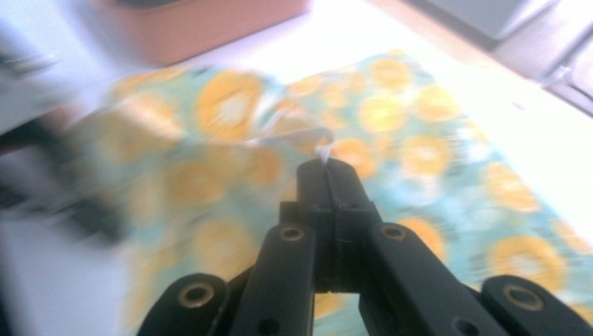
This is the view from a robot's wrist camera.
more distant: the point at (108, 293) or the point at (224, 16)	the point at (224, 16)
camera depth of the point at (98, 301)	20.3 cm
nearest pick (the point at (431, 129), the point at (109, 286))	the point at (109, 286)
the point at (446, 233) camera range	24.2 cm
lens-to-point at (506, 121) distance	33.2 cm
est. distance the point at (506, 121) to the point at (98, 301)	41.2 cm
